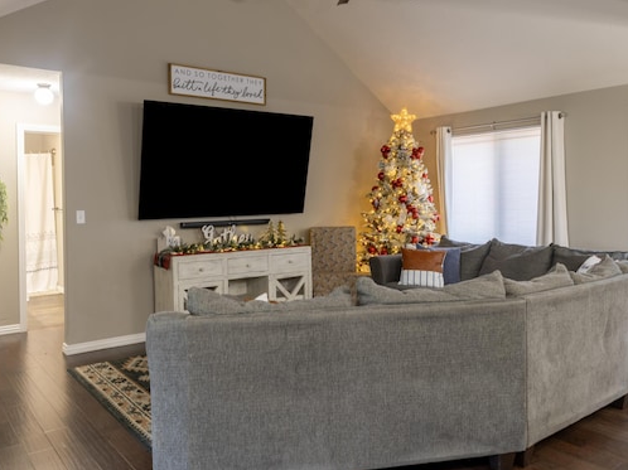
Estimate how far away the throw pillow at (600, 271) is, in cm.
315.8
